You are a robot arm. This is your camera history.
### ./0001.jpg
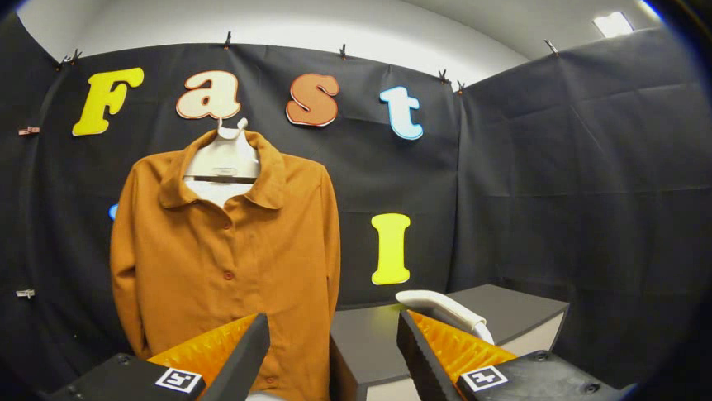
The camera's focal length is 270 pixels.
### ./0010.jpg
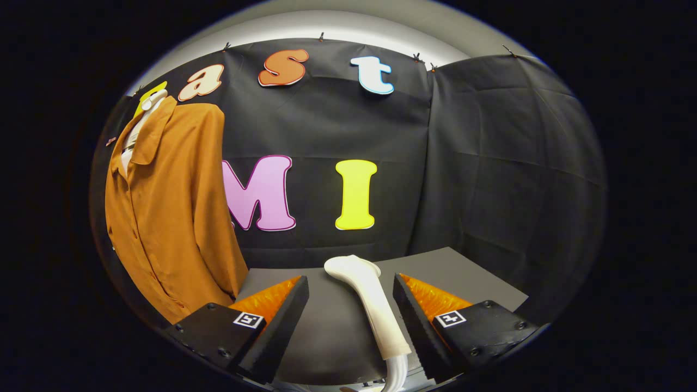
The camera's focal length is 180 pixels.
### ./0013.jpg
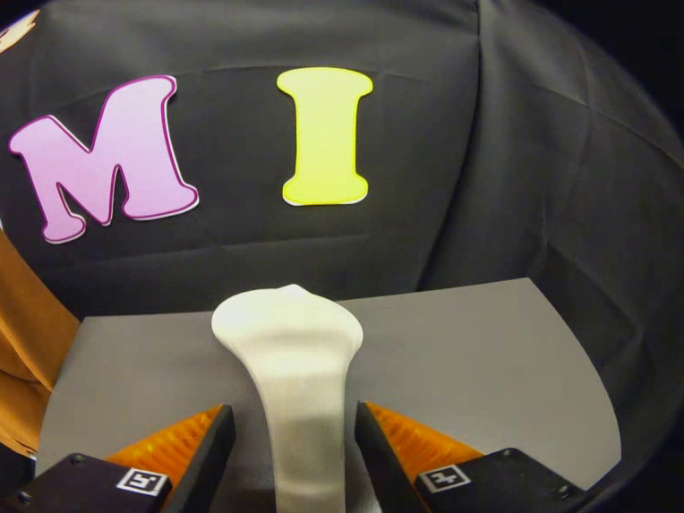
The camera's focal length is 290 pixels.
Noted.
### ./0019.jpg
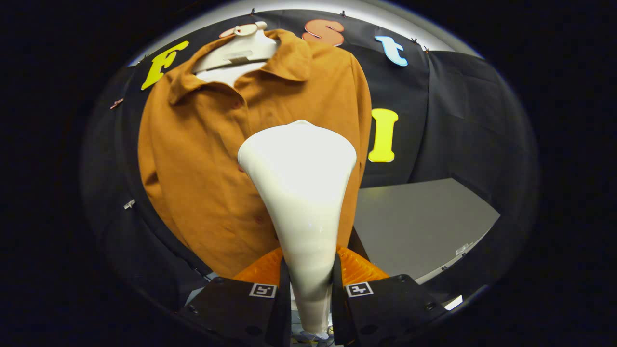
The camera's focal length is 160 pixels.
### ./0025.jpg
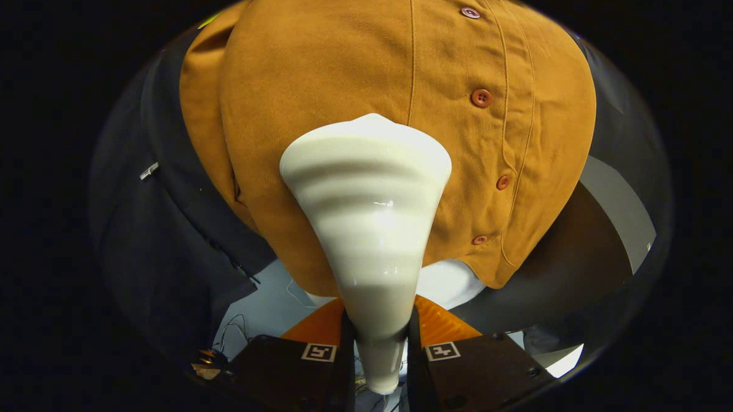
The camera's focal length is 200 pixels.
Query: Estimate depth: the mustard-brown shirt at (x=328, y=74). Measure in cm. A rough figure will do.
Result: 10 cm
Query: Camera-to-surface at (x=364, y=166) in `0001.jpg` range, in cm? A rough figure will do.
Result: 101 cm
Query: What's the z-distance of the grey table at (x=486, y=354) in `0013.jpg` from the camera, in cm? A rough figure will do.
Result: 20 cm
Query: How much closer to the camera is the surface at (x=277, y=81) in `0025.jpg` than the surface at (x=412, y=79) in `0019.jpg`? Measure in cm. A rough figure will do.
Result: 46 cm
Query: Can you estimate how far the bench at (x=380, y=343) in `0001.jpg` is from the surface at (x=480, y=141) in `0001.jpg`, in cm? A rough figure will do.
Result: 109 cm
